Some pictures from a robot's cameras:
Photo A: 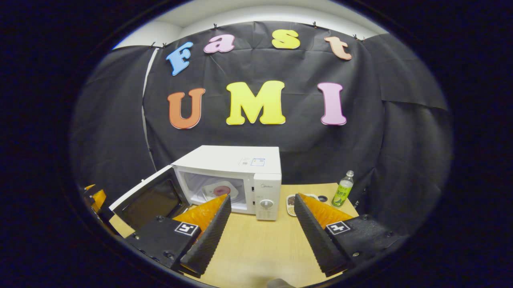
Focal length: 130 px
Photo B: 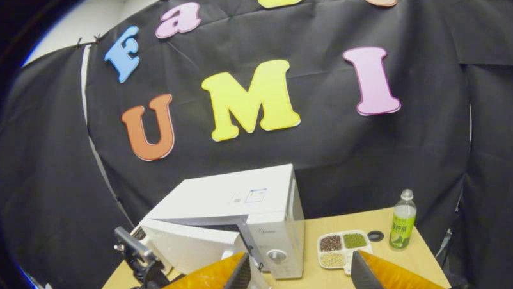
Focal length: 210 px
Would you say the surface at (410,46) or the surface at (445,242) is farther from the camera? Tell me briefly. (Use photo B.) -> The surface at (445,242) is more distant.
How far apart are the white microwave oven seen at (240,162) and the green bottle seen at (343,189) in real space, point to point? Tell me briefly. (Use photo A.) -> Around 44.4 cm, point to point.
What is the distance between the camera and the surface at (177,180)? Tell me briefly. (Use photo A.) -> Somewhere near 43.7 cm.
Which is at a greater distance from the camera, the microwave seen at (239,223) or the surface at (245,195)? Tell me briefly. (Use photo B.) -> The surface at (245,195) is more distant.
